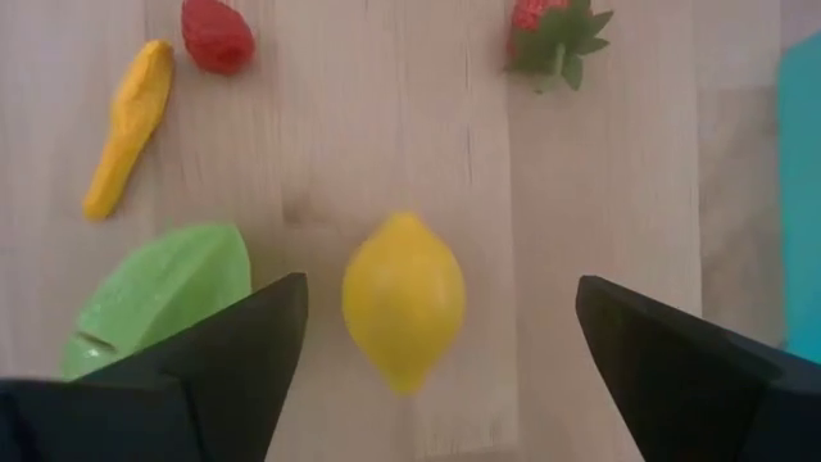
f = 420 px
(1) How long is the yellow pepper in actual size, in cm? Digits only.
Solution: 6.9
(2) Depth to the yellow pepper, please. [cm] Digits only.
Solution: 14.2
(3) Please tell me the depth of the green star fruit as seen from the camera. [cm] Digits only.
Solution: 12.3
